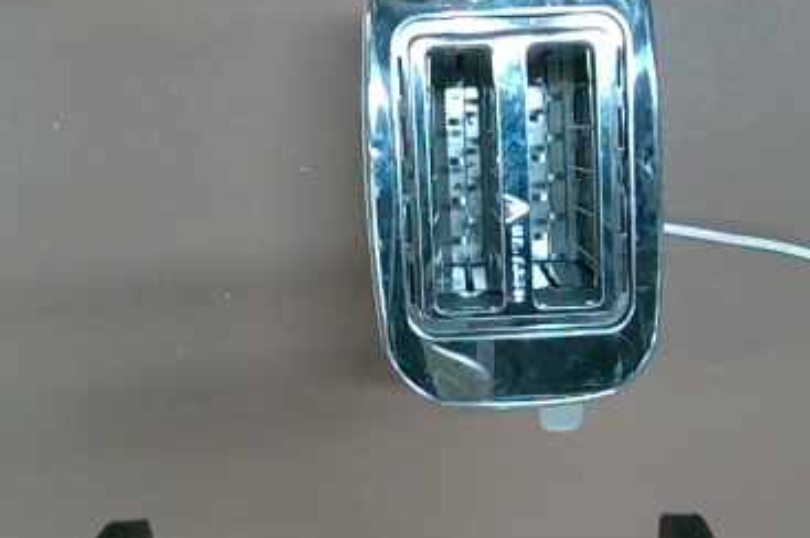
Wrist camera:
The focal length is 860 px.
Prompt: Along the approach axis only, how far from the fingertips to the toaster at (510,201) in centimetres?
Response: about 28.9 cm

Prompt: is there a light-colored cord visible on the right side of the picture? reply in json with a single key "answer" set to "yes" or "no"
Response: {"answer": "yes"}

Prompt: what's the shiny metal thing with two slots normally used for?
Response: toasting bread

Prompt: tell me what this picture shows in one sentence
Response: a shiny two-slot toaster seen from above on a plain brownish-grey surface, with a pale cord running off to the right and two dark gripper tips at the bottom edge.

